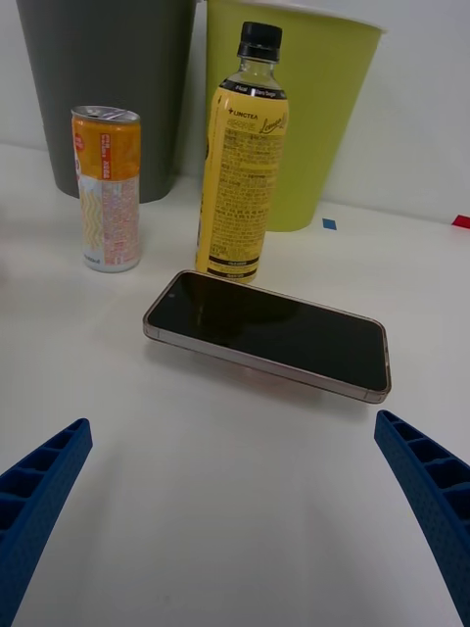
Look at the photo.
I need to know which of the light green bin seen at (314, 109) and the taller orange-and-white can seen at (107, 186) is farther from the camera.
the light green bin
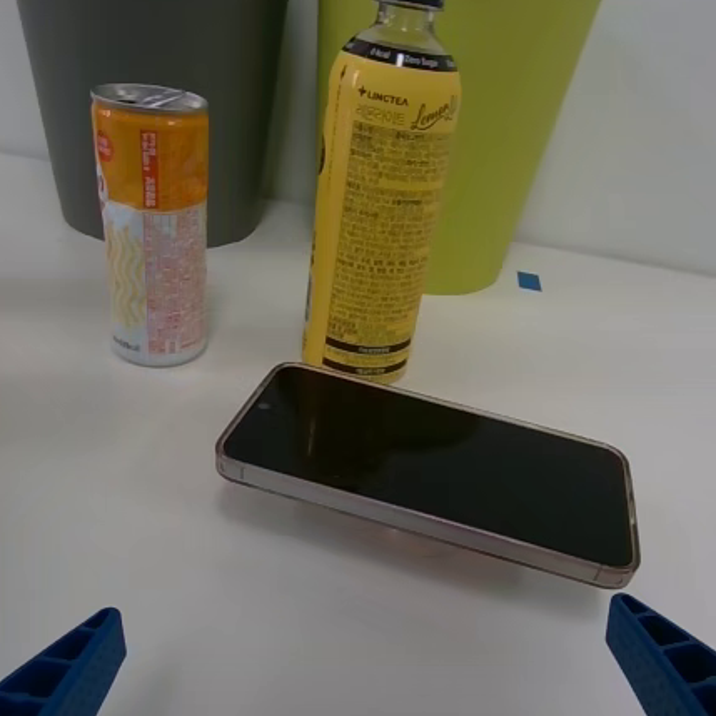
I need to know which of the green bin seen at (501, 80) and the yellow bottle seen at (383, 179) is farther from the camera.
the green bin
